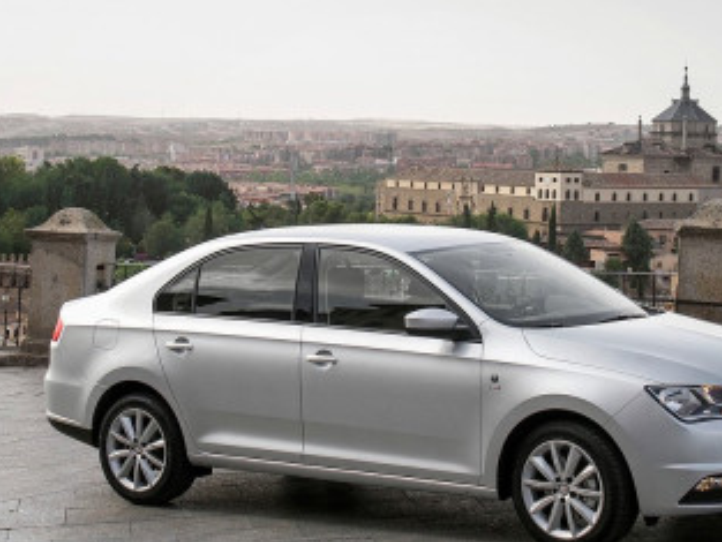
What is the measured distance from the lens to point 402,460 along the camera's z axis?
7.03 m

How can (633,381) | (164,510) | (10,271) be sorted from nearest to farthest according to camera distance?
(633,381) → (164,510) → (10,271)

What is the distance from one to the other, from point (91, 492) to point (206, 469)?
2.66 feet

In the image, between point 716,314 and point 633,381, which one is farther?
point 716,314

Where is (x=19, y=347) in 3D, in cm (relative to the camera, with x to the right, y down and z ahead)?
(-323, 72, 1448)

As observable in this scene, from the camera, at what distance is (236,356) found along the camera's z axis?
749 centimetres

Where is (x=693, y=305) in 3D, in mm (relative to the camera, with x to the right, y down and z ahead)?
(2804, 293, 12738)

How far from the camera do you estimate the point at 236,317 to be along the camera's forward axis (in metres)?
7.59

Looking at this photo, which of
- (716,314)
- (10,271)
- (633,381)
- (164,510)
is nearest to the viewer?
(633,381)

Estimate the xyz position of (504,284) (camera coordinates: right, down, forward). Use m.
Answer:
(0.68, 0.07, 7.19)

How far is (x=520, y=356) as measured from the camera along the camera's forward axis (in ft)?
21.9

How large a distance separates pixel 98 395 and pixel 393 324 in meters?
1.78

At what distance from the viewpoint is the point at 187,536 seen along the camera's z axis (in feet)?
23.6

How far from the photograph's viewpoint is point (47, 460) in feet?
30.6

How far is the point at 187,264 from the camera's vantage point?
7.84 m

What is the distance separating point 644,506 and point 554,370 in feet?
2.24

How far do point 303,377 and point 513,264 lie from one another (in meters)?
1.17

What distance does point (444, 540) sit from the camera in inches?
274

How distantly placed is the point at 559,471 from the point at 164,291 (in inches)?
94.4

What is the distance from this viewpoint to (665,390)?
6.39 m

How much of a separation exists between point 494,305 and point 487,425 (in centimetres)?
60

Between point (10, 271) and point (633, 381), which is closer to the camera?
point (633, 381)

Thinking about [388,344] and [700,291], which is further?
[700,291]
